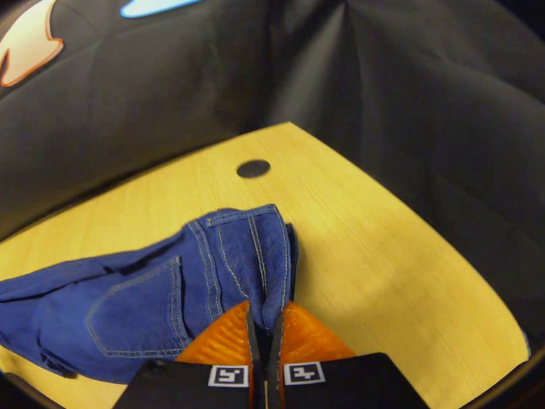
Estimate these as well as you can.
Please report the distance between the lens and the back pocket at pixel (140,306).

18 centimetres.

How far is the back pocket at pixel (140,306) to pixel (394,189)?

71 centimetres.

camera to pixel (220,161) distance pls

41 centimetres.

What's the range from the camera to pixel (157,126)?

39 centimetres.

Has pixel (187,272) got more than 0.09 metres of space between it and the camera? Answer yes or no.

Yes.

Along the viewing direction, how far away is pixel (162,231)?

29 centimetres.

